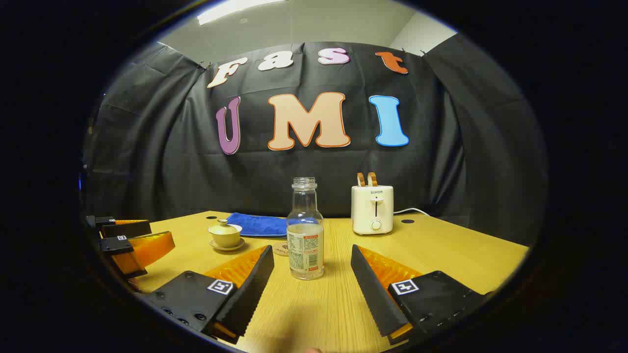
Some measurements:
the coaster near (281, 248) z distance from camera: 14.3 inches
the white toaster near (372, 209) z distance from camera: 17.0 inches
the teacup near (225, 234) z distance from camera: 11.6 inches
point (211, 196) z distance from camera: 29.5 inches
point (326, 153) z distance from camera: 26.2 inches
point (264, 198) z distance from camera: 28.7 inches
